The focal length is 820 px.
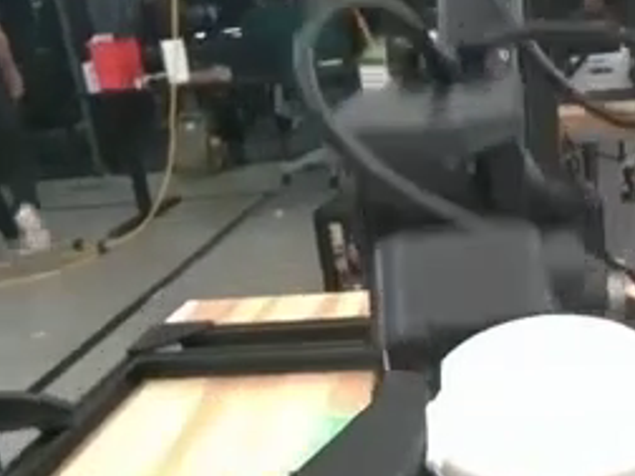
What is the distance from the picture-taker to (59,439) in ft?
2.085

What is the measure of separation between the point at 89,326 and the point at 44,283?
0.715m

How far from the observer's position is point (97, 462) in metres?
0.621

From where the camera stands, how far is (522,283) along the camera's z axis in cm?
19.6

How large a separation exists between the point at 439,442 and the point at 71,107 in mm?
4476

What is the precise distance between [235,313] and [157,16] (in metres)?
3.518

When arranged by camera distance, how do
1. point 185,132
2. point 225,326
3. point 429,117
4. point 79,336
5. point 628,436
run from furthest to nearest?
point 185,132, point 79,336, point 225,326, point 429,117, point 628,436

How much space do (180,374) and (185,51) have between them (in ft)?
10.649

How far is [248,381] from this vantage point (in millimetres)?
705

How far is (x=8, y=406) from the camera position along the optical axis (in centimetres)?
64.4

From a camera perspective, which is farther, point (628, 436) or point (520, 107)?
point (520, 107)

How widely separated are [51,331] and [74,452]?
2.690 metres

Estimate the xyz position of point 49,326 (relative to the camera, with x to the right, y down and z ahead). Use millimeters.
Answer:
(-981, 334, 3270)

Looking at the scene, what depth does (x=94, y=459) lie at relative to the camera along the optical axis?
62.6cm

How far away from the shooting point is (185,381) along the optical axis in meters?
0.728

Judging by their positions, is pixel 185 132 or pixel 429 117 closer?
pixel 429 117

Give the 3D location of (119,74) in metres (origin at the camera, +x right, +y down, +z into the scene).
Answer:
(-0.841, -0.715, 3.817)

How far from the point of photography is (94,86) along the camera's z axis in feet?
12.553

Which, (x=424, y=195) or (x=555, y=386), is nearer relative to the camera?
(x=555, y=386)

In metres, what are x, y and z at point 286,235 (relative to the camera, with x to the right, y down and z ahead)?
(-0.121, -0.009, 3.652)

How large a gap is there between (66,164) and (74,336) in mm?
1542

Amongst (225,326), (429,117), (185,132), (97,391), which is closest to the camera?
(429,117)

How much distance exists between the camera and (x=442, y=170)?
0.250 metres
